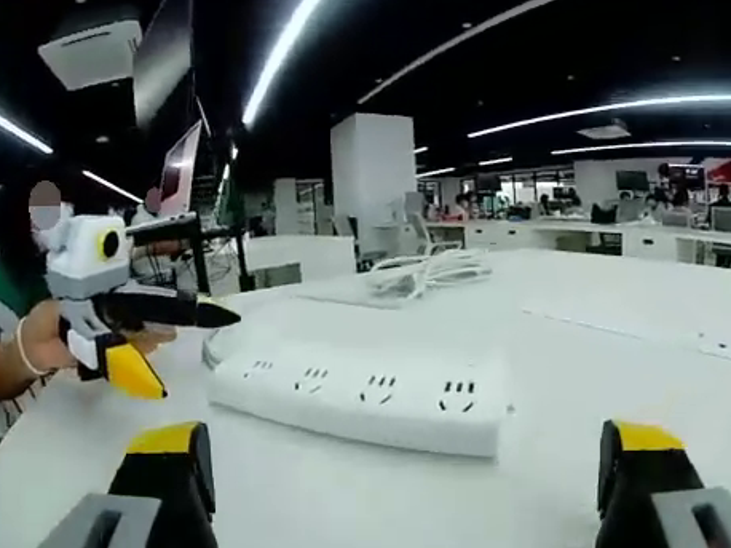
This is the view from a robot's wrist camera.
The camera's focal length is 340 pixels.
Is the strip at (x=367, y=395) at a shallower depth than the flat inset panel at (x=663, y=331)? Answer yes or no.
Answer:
Yes
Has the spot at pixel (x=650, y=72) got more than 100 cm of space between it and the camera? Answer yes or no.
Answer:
Yes
